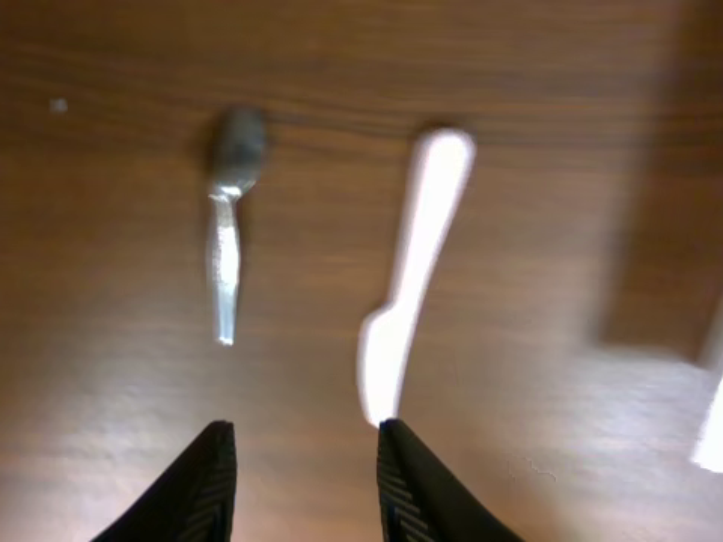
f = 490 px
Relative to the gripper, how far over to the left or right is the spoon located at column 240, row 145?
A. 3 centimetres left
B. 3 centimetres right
A. 3 centimetres left
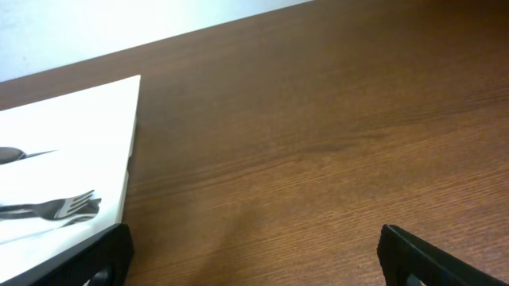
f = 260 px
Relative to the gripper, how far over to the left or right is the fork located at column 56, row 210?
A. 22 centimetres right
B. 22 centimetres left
B. 22 centimetres left
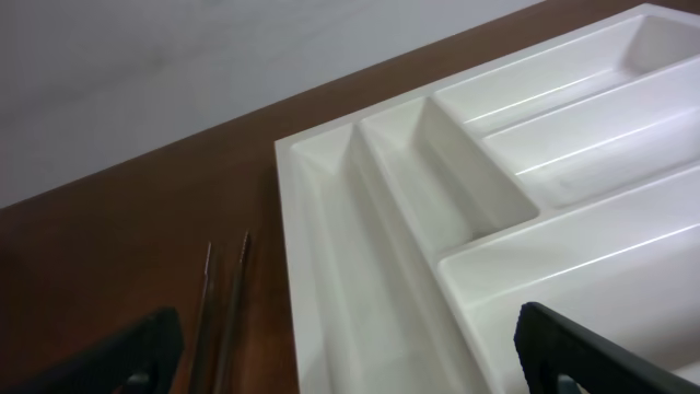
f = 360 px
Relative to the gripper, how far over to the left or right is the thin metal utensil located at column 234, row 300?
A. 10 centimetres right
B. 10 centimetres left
B. 10 centimetres left
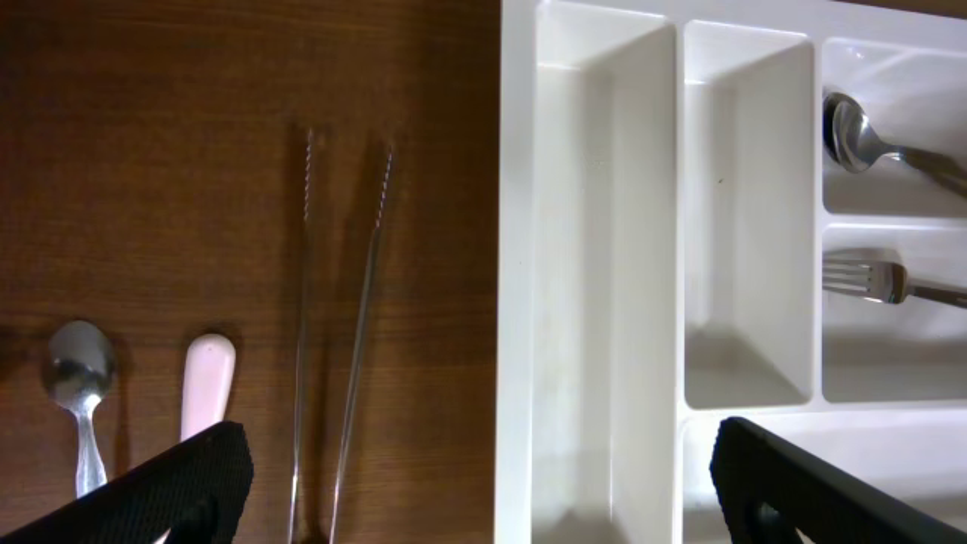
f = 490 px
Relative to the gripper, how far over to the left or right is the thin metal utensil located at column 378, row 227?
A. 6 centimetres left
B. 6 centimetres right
A. 6 centimetres left
